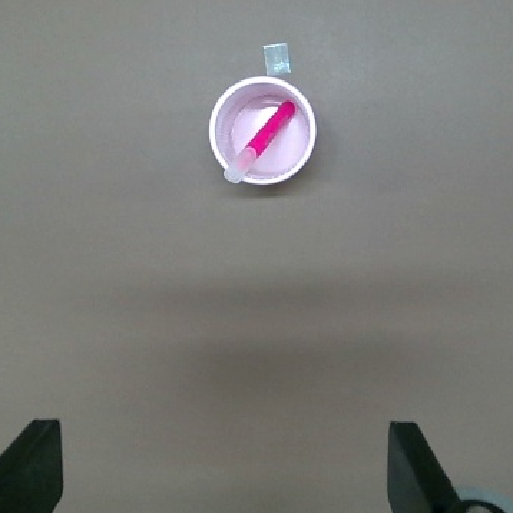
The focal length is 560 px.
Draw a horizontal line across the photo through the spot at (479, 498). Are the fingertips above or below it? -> above
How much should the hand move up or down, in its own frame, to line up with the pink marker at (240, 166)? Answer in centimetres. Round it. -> up by 8
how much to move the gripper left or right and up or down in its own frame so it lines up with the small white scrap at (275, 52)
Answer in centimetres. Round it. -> right by 2, up by 20
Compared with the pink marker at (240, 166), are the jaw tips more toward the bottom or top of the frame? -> bottom
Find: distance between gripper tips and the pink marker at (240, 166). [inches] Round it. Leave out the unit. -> 13
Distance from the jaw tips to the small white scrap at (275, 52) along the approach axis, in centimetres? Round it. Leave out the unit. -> 40
